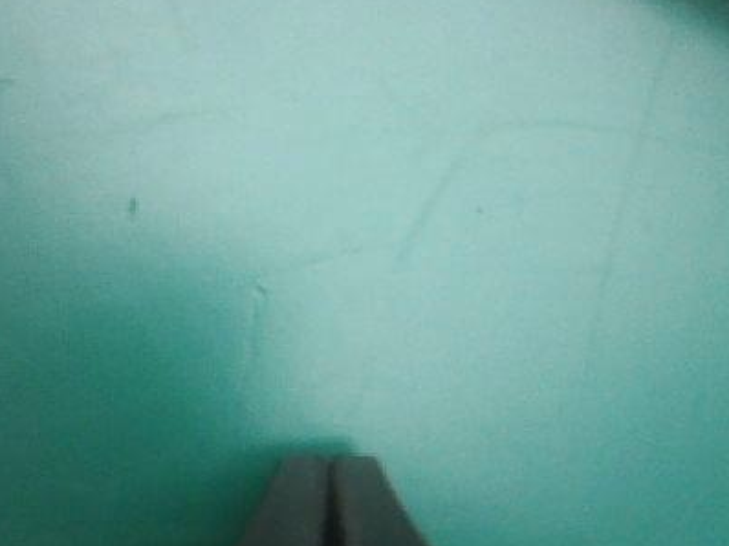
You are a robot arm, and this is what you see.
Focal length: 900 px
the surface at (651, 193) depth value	12.4 cm.
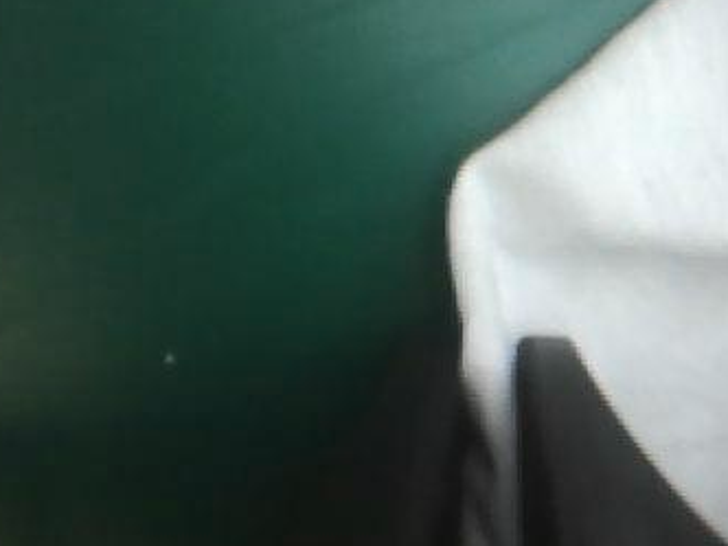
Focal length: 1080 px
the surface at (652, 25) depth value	12.0 cm.
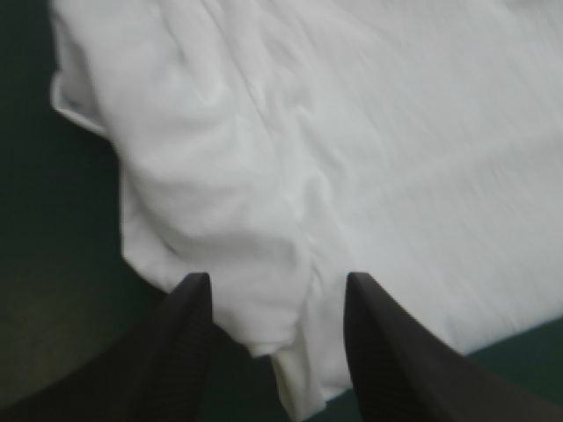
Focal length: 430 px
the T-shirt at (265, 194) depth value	18.7 cm.
